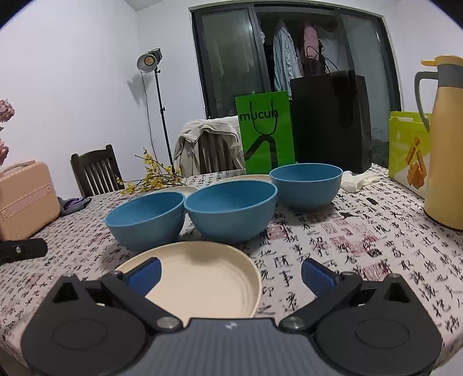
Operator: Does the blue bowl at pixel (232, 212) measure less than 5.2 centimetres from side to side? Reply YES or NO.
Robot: NO
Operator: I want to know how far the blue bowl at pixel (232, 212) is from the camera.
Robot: The camera is 27.8 centimetres from the blue bowl at pixel (232, 212).
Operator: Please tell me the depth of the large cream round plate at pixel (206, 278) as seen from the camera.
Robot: Roughly 27.1 centimetres.
